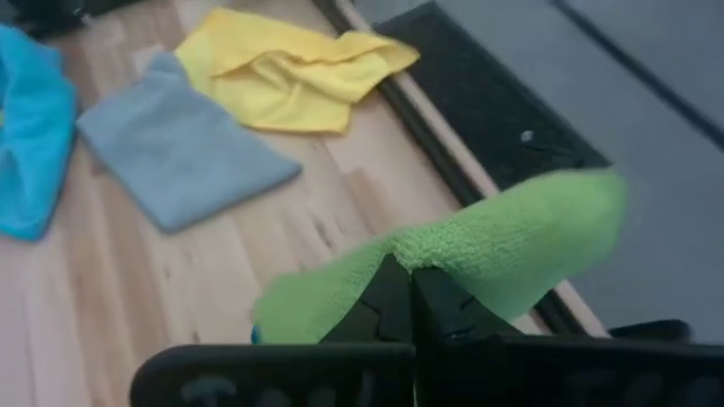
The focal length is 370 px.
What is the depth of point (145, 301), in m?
0.366
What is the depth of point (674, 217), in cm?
127.3
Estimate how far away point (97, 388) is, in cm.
33.3
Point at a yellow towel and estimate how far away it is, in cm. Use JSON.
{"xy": [285, 75], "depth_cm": 47.0}
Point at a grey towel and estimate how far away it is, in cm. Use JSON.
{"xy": [189, 162], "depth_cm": 41.4}
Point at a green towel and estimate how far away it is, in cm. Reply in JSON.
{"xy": [532, 236], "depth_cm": 11.1}
